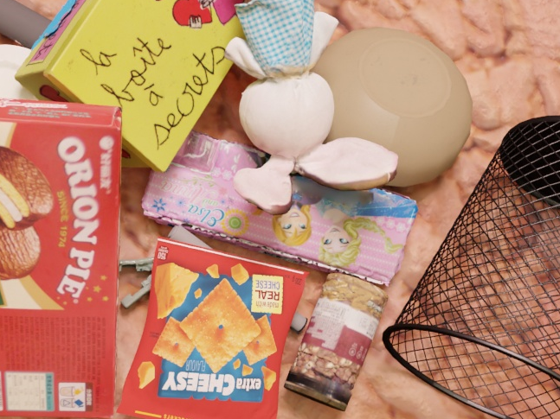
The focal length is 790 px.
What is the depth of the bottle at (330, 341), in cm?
67.0
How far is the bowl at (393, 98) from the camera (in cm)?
67.8
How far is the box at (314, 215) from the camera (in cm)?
67.4
